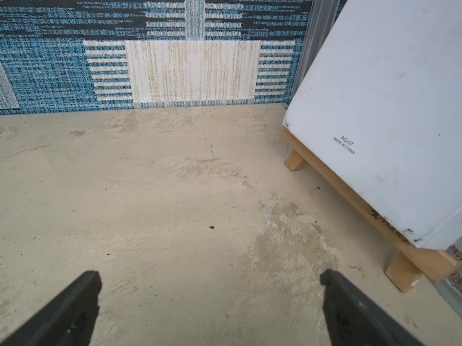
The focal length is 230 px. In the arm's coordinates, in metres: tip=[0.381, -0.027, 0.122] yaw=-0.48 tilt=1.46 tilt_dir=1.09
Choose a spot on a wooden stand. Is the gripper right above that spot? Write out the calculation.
Wooden stand: pixel (427, 261)
Going straight down, the gripper lands: below the image
Gap right in the image ~ 0.162 m
Gap up in the image ~ 0.053 m
Image right, in the arm's axes = (cos(yaw), sin(yaw)) = (cos(-0.48), sin(-0.48)) = (0.887, -0.462)
Image up, in the arm's axes = (-sin(yaw), cos(yaw)) = (0.462, 0.887)
Move = gap right * image right + gap up * image up = 0.162 * (0.887, -0.462) + 0.053 * (0.462, 0.887) = (0.168, -0.028) m
Target = tip + move = (0.381, -0.027) + (0.168, -0.028) = (0.549, -0.055) m
Length of the move = sqrt(0.168**2 + (-0.028)**2) = 0.170 m
Lined up (within 0.02 m)? 0.170 >= 0.02, so no
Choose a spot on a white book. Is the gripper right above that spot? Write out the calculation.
White book: pixel (420, 93)
Going straight down, the gripper lands: below the image
Gap right in the image ~ 0.158 m
Gap up in the image ~ 0.122 m
Image right, in the arm's axes = (cos(yaw), sin(yaw)) = (cos(-0.48), sin(-0.48)) = (0.887, -0.462)
Image up, in the arm's axes = (-sin(yaw), cos(yaw)) = (0.462, 0.887)
Move = gap right * image right + gap up * image up = 0.158 * (0.887, -0.462) + 0.122 * (0.462, 0.887) = (0.197, 0.035) m
Target = tip + move = (0.381, -0.027) + (0.197, 0.035) = (0.578, 0.008) m
Length of the move = sqrt(0.197**2 + 0.035**2) = 0.200 m
Lined up (within 0.02 m)? 0.200 >= 0.02, so no
